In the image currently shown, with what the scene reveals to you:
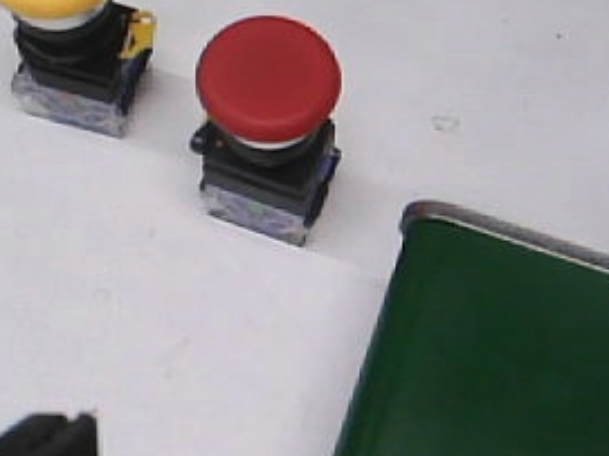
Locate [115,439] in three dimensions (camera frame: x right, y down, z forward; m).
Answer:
(-0.054, 0.061, 0.328)

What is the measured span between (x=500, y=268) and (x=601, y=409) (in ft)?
0.141

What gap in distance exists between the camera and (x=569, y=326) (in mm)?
271

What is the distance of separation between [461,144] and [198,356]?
113mm

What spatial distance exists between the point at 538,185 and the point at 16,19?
17.1 cm

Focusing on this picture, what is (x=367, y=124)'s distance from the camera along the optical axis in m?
0.373

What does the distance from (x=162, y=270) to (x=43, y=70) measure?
0.229ft

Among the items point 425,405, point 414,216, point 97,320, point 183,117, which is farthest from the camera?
point 183,117

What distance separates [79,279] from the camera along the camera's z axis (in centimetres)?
34.8

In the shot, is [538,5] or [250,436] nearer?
[250,436]

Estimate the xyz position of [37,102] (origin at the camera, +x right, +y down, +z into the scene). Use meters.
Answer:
(-0.084, -0.040, 0.361)

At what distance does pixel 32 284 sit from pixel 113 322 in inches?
1.09

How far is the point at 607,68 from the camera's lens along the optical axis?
1.260ft

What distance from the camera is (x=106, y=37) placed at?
0.334m

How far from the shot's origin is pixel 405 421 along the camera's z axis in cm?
26.2

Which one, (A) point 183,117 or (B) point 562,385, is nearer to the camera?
(B) point 562,385

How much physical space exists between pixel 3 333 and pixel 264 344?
7.7 cm

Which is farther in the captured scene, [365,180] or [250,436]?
[365,180]

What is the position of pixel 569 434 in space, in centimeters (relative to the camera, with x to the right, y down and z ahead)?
(6.4, 5.0, 26.1)

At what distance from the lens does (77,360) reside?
338 millimetres

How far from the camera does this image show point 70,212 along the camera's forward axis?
35.7 centimetres

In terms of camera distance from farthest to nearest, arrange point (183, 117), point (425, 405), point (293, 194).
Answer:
point (183, 117) > point (293, 194) > point (425, 405)

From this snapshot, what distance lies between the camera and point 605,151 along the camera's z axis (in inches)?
14.59
